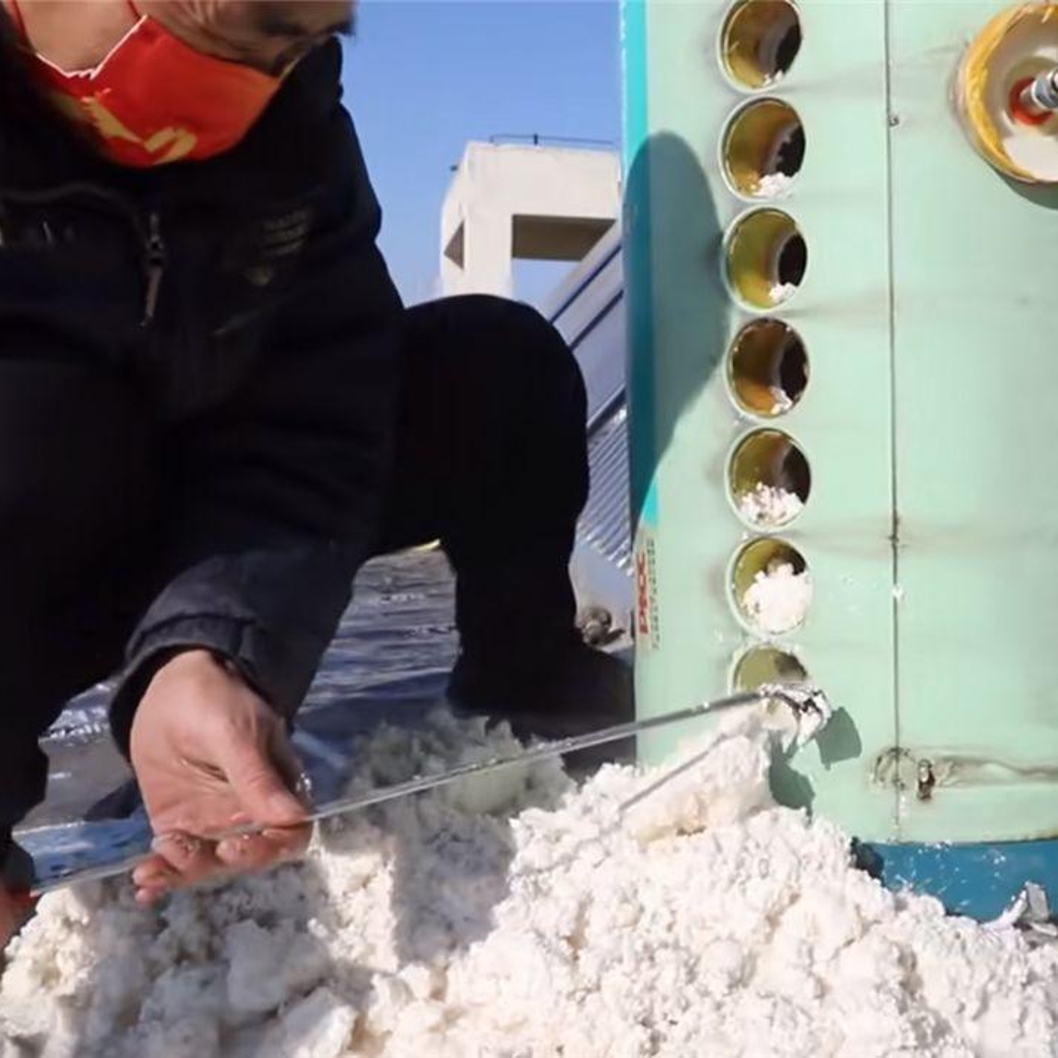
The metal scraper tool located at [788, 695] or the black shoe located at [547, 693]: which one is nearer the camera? That's the metal scraper tool.
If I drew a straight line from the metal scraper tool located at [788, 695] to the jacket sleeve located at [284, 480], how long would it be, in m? ~0.362 meters
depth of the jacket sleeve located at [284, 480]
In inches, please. Estimated at 58.8 inches.
